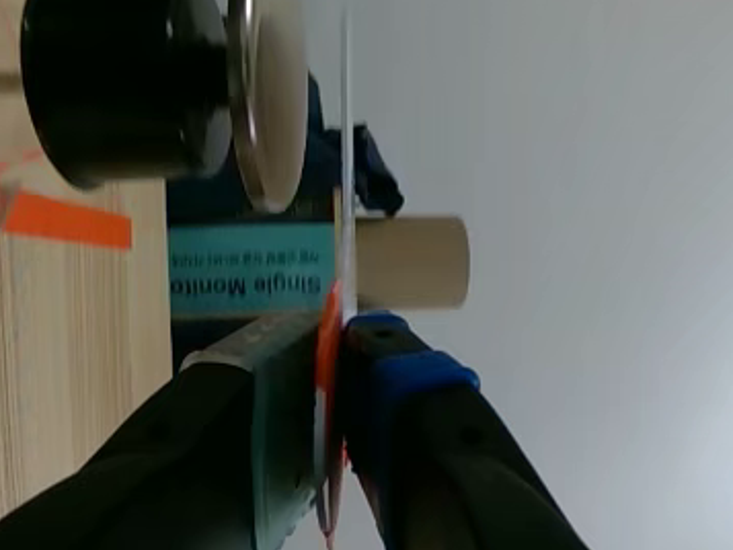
Let me know the depth of pixel [446, 130].
=> 107.7 cm.
What distance separates the metal cap near [269, 68] from pixel [491, 35]?
=> 90.7 cm.
What's the distance to the metal cap near [269, 68] from the camera position?
=> 13.7 cm.
Distance from camera to pixel [621, 171]: does it exceed 80 cm? Write 1 for yes and 0 for no.
=> 1
What's farther from the viewpoint: pixel [491, 35] or pixel [545, 212]?
=> Pixel [545, 212].
So how far away from us is pixel [128, 302] in this picture?
=> 47.0 cm.
I'd like the distance from the camera to pixel [701, 470].
=> 154.4 cm.
depth from camera for pixel [259, 222]
=> 60.6 cm.
